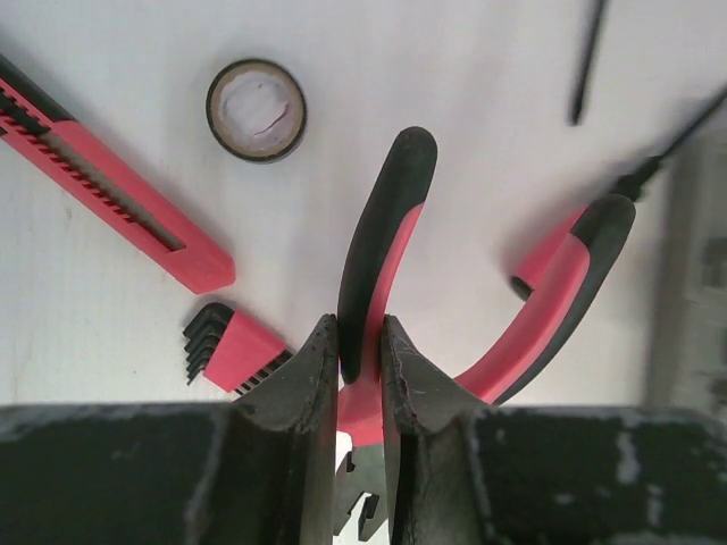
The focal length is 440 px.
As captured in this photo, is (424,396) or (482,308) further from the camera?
(482,308)

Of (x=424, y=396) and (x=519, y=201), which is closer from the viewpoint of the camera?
(x=424, y=396)

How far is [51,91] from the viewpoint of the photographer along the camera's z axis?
0.185m

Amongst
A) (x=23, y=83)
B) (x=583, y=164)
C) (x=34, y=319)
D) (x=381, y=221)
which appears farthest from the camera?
(x=583, y=164)

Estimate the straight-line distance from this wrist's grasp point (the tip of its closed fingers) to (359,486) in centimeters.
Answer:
6.3

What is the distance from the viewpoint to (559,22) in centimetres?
20.9

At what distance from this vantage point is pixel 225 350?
0.204 m

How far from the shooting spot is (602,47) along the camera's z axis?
0.214 metres

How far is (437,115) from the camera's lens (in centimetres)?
20.8

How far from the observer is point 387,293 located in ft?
0.421

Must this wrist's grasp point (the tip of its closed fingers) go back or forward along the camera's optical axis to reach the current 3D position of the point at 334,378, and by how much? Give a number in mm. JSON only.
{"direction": "back", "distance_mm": 52}

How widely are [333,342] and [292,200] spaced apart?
104 mm

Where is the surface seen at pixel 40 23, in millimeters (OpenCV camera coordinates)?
(-135, -103, 181)

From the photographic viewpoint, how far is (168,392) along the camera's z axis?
209 mm

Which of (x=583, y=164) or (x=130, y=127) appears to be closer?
(x=130, y=127)

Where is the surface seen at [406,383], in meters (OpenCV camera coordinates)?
(0.008, 0.022, 0.089)

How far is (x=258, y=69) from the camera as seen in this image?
18.5cm

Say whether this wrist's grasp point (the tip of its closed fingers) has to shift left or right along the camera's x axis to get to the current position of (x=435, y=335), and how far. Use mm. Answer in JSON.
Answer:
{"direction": "right", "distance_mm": 37}

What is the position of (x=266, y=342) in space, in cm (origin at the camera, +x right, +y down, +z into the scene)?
(-4.7, 3.2, 20.6)

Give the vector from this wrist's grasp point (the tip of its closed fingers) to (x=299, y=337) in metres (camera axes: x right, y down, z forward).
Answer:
(-0.030, 0.013, 0.065)

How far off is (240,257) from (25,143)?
0.094 m

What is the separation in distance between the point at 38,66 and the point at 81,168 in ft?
0.154

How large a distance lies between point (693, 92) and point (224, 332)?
0.859ft

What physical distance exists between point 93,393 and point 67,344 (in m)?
0.026

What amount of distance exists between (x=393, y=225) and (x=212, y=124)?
0.111 meters

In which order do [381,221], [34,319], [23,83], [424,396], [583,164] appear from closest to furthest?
1. [424,396]
2. [381,221]
3. [23,83]
4. [34,319]
5. [583,164]

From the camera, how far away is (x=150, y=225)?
19.0 centimetres
